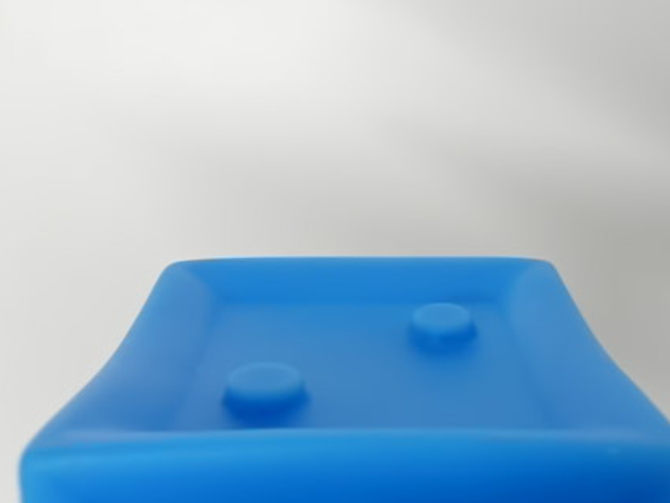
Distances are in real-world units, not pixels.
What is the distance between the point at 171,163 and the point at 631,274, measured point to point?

15.1 cm

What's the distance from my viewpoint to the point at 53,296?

27.1 cm

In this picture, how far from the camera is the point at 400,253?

25.9 cm

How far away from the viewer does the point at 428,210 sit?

25.5 cm

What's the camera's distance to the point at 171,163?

25.6 cm

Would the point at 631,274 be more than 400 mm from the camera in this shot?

nope

